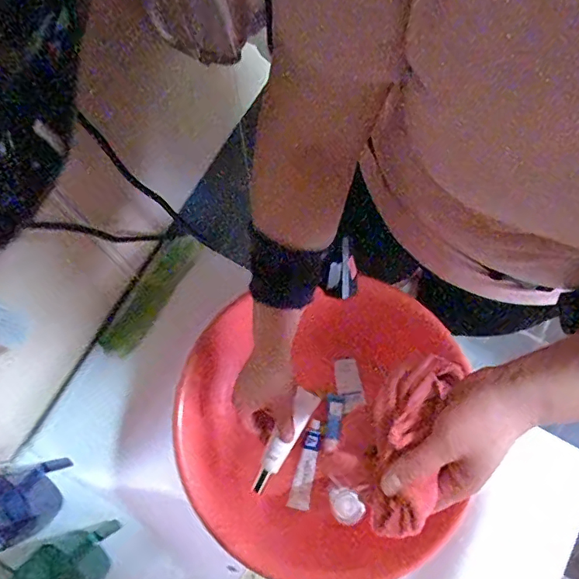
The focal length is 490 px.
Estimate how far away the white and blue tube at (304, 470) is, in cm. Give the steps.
Opposite edges: (319, 420), (296, 510)
Real span ≈ 12.6 cm
Span in pixels = √((319 - 296)² + (510 - 420)²) = 93 px
Depth = focal length × real span / span in pixels = 490 × 12.6 / 93 = 66.4 cm
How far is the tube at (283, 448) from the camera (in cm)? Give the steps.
Opposite edges: (310, 392), (256, 493)
Real span ≈ 13.7 cm
Span in pixels = √((310 - 256)² + (493 - 392)²) = 115 px
Depth = focal length × real span / span in pixels = 490 × 13.7 / 115 = 58.4 cm
